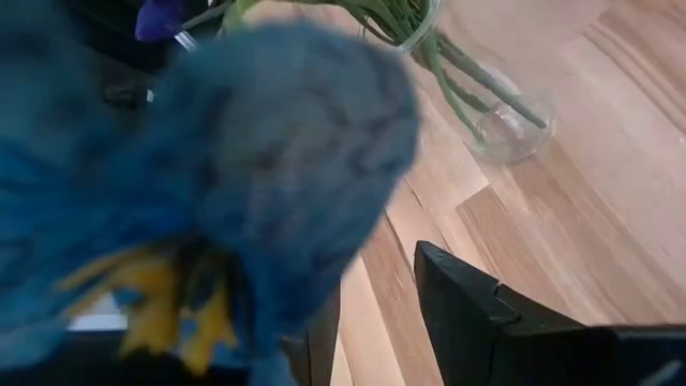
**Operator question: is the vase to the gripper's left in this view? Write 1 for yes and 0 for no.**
0

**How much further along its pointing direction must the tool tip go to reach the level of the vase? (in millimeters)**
approx. 166 mm

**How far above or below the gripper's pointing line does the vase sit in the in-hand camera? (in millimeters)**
14 mm up

